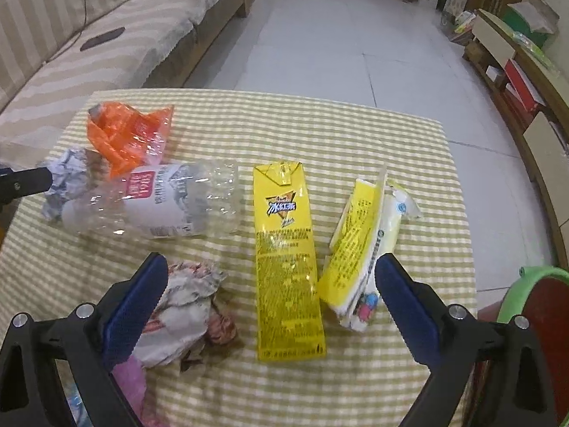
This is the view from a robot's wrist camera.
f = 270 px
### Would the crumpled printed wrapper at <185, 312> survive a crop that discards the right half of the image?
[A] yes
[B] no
A

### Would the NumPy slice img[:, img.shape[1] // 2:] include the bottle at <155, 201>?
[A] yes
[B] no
B

